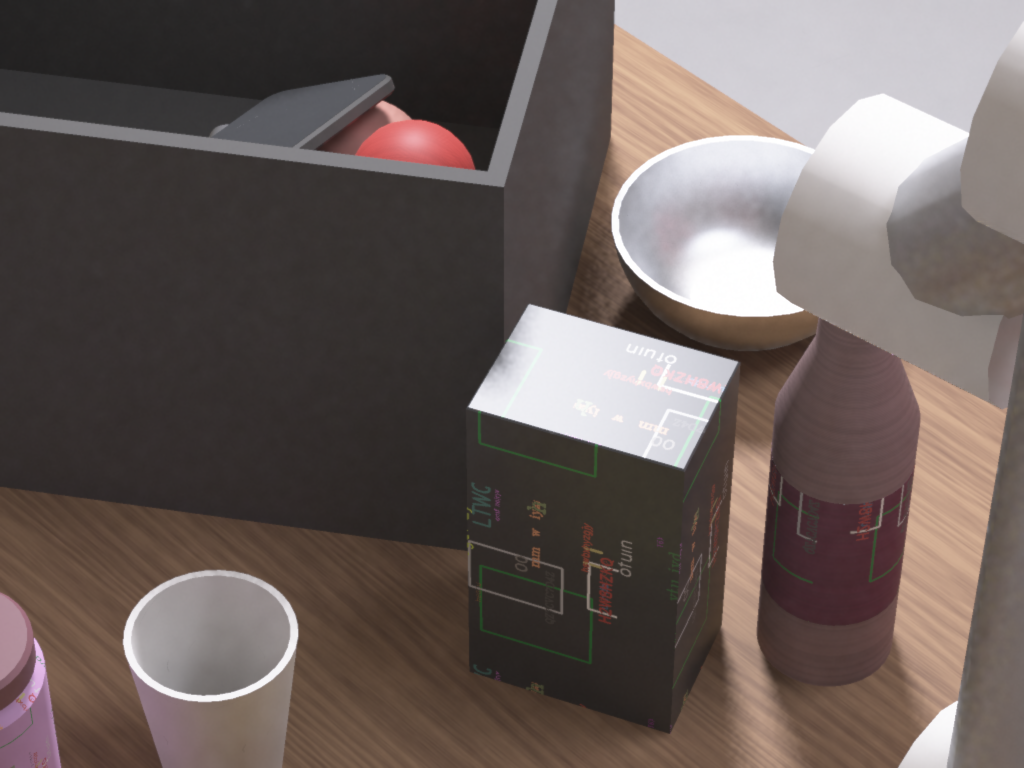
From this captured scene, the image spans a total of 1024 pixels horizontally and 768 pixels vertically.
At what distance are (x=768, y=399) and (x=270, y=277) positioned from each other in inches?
11.18

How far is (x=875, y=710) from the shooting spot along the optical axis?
1.38 metres

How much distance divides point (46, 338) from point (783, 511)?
33.3cm

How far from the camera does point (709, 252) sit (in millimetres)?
1586

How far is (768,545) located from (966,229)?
1.420ft

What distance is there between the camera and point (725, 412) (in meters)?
1.30

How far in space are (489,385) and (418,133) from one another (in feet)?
0.72

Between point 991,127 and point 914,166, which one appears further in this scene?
point 914,166

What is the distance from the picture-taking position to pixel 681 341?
154.9 centimetres

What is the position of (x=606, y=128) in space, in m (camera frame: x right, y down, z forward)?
(0.048, -0.130, 1.633)

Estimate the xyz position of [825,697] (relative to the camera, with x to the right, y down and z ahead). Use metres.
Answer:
(0.136, 0.136, 1.389)

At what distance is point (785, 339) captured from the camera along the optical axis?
4.943 feet

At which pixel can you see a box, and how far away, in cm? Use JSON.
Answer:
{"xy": [599, 515], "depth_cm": 129.7}

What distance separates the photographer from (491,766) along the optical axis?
1.36m

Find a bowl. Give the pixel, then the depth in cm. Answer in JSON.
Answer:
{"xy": [713, 240], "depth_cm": 158.8}

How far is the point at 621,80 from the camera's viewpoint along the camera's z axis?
1692 millimetres

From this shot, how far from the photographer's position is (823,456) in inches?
51.09

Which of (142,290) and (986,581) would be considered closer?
(986,581)

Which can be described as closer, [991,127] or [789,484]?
[991,127]
